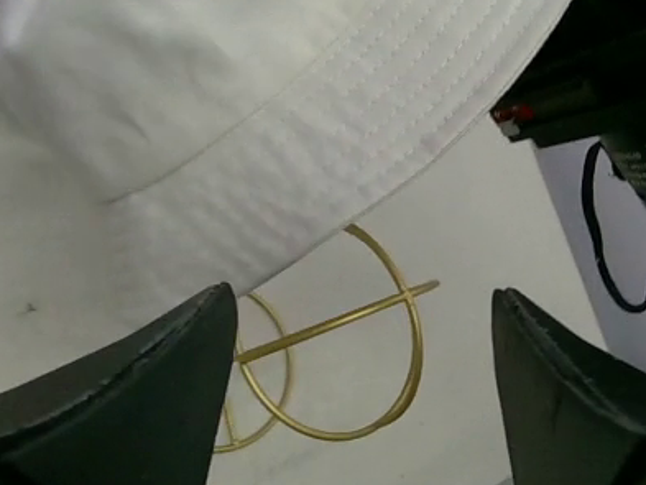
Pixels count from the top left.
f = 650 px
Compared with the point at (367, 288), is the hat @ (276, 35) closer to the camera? yes
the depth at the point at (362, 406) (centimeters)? 62.5 cm
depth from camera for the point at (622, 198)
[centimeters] 91.3 cm
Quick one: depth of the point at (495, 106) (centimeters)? 23.6 cm
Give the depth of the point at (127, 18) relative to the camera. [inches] 7.5 in
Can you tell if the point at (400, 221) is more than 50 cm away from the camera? yes
